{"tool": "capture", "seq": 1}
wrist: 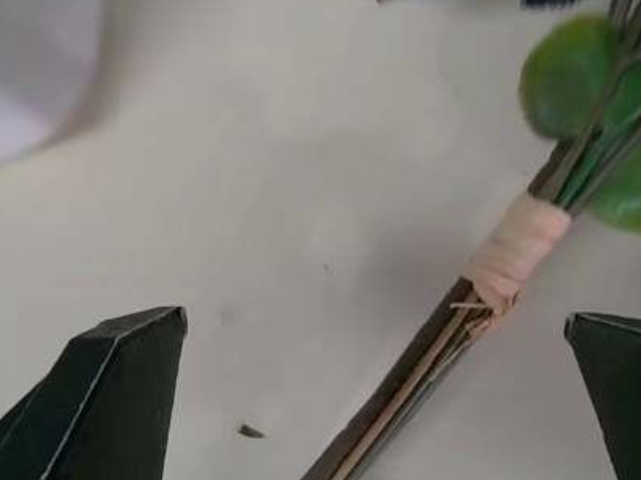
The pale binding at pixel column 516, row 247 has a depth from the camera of 13.4 cm.
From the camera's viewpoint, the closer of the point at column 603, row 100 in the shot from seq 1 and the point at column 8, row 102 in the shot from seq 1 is the point at column 603, row 100 in the shot from seq 1.
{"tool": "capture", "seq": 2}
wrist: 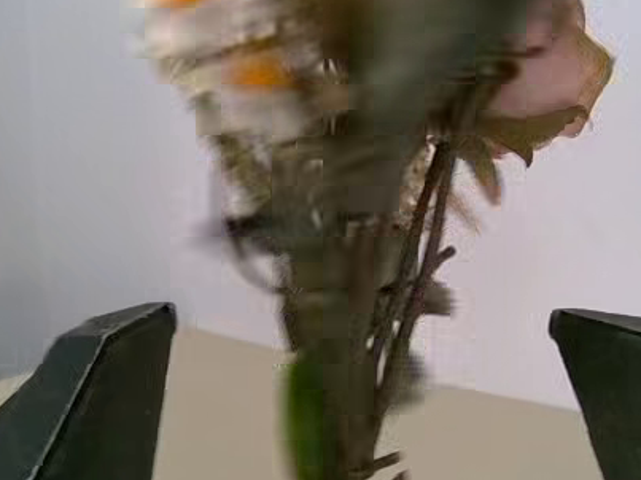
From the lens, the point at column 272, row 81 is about 8.5 cm away.
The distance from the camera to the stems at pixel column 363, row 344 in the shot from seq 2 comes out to 9.8 cm.
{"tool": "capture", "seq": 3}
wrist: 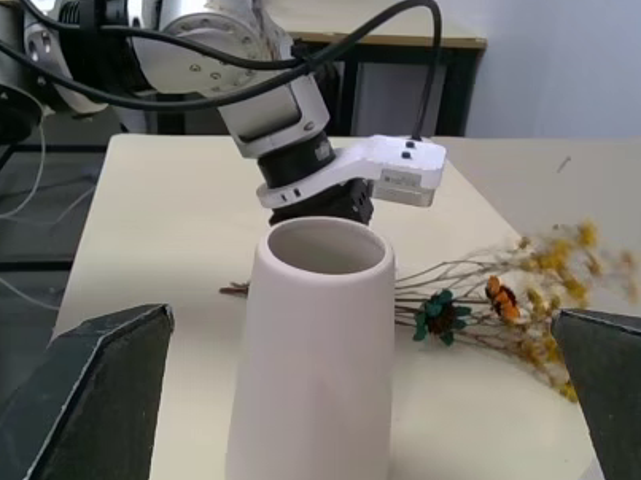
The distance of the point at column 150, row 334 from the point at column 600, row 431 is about 6.6 cm.
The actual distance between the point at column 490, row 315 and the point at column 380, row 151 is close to 15.5 cm.
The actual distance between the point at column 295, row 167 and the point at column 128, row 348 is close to 31.6 cm.
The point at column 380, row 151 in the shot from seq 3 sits 38.7 cm from the camera.
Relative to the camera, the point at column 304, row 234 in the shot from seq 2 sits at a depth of 9.1 cm.
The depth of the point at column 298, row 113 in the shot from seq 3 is 37.3 cm.
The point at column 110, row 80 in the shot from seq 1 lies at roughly 19.6 cm from the camera.
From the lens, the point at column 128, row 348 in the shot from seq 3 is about 8.0 cm away.
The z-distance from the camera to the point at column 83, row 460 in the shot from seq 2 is 6.4 cm.
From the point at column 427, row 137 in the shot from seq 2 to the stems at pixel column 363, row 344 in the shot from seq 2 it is 3.3 cm.
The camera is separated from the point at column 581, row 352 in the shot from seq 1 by 9.9 cm.
